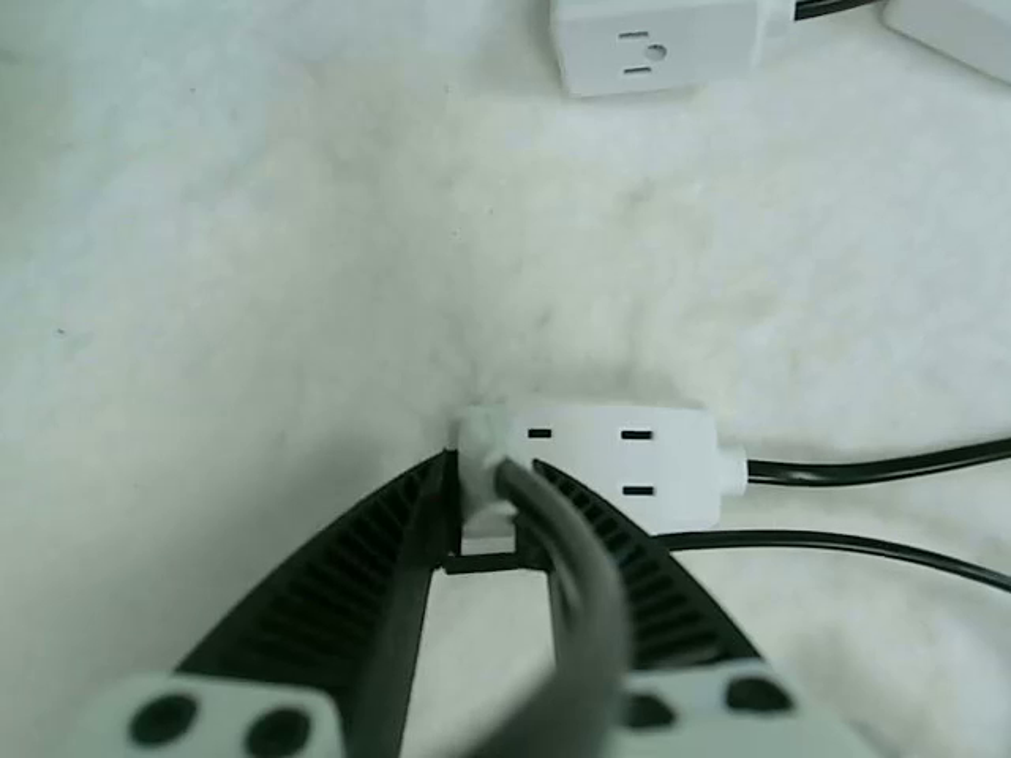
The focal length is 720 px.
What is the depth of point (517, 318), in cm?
19.3
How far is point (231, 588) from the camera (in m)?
0.179
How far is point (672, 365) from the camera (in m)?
0.188
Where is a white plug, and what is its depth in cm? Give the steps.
Pixel: (620, 46)
Edges: (556, 48), (763, 48)
Apparent size = 763 − 556 = 207 px
Physical size ≈ 5.3 cm
Depth = focal length × physical size ÷ apparent size = 720 × 5.3 ÷ 207 = 18.4 cm
